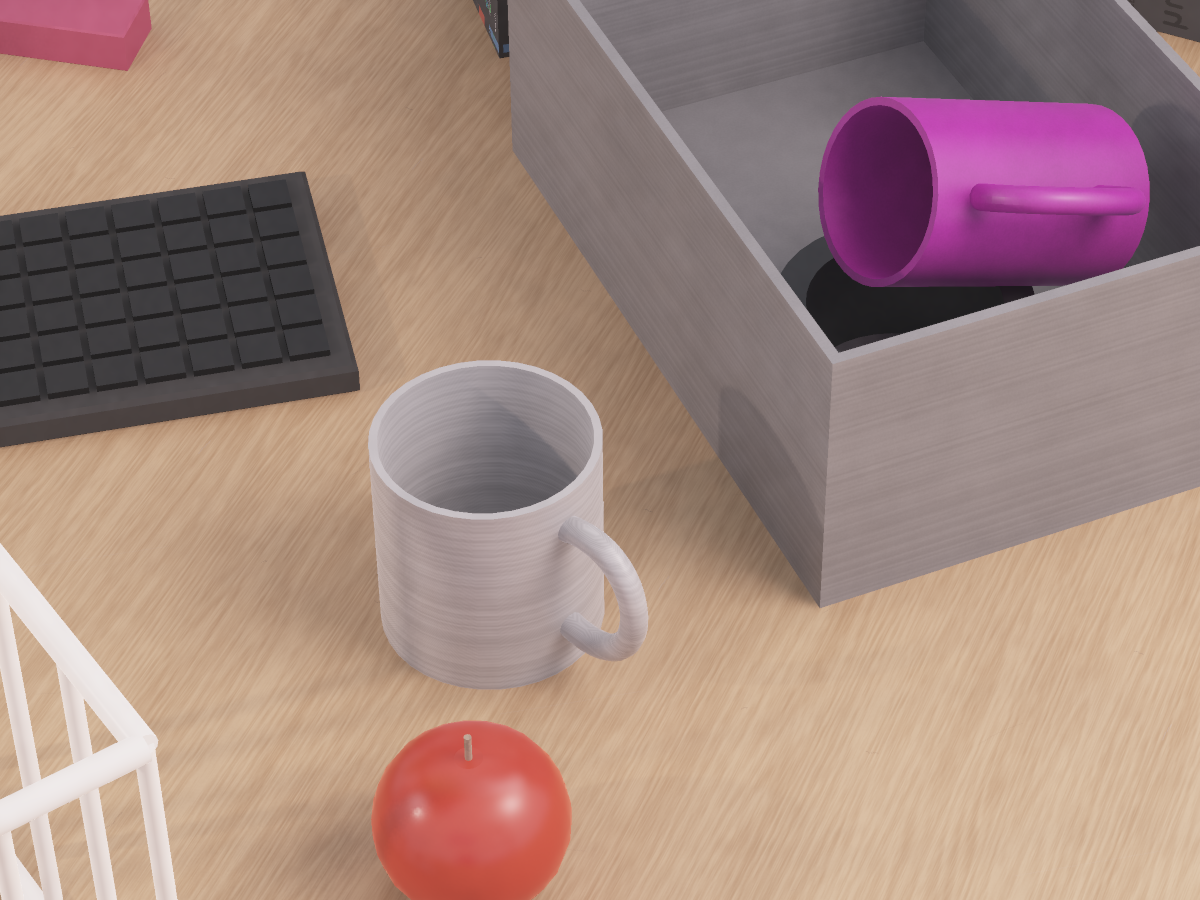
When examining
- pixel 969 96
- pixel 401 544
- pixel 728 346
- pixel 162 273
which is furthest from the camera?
pixel 969 96

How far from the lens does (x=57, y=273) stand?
1344 millimetres

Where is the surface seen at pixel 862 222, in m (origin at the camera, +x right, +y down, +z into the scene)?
(0.099, -0.086, 1.256)

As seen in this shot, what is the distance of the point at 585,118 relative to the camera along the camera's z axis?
132.3 cm

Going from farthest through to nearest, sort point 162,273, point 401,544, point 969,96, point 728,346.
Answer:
point 969,96
point 162,273
point 728,346
point 401,544

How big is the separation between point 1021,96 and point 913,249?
16.7cm

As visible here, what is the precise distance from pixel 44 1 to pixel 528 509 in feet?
1.504

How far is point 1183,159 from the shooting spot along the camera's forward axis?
1284mm

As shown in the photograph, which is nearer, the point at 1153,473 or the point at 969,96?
the point at 1153,473

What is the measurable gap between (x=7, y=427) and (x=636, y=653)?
267 millimetres

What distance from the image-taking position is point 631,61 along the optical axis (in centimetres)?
141.8

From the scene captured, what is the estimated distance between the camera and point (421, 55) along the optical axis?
1479mm

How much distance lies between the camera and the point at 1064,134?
1.235 meters

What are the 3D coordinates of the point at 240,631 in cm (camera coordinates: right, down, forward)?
(-13.2, 6.7, 122.0)

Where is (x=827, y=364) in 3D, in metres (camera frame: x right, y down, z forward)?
(0.079, -0.030, 1.149)

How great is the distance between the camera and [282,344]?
4.317ft

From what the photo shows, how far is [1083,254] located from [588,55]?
209 mm

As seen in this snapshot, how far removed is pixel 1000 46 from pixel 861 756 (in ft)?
1.221

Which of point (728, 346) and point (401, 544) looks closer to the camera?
point (401, 544)

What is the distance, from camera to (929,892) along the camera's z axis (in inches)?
44.39

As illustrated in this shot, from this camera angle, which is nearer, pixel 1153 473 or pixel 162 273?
pixel 1153 473

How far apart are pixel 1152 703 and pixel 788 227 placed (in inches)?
11.50

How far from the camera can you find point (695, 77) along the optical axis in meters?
1.438
